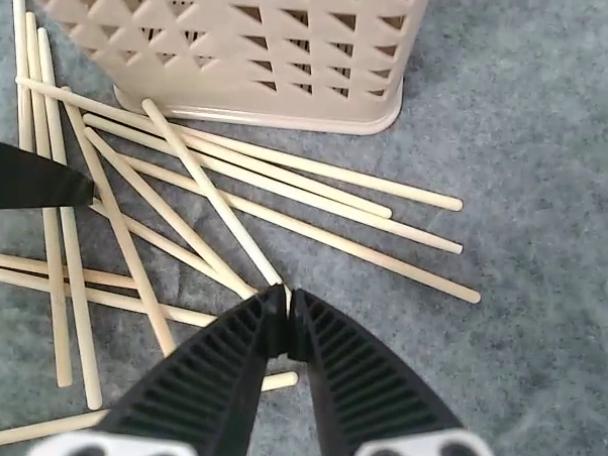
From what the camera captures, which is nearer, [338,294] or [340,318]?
[340,318]

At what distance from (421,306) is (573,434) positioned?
82mm

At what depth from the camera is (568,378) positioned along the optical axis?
0.639ft

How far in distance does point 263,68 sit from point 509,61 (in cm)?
13.1

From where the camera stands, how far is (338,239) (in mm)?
210

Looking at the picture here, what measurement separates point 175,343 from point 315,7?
0.149 metres

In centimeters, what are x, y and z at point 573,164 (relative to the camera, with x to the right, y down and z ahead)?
(12.9, -3.0, 21.5)

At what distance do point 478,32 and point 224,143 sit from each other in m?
0.142

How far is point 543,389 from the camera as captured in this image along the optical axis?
0.638 feet

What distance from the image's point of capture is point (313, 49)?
16.6cm

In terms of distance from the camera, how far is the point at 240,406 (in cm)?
9.5

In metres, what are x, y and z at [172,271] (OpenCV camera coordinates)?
(-0.061, 0.020, 0.213)

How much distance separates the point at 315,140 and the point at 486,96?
0.088 meters

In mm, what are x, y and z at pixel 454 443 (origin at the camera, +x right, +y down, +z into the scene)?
(25, 36, 76)

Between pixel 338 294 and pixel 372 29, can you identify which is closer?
pixel 372 29

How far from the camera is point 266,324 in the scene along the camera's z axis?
11.8cm

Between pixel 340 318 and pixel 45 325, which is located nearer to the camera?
pixel 340 318

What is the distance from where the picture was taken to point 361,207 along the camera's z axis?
21.4 cm

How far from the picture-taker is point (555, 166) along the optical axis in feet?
0.706

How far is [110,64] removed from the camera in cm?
19.4

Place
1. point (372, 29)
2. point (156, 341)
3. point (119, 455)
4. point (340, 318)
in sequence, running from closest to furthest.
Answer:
point (119, 455) → point (340, 318) → point (372, 29) → point (156, 341)

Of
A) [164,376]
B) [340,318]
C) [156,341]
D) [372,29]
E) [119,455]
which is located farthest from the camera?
[156,341]

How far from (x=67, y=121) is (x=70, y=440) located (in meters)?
0.201
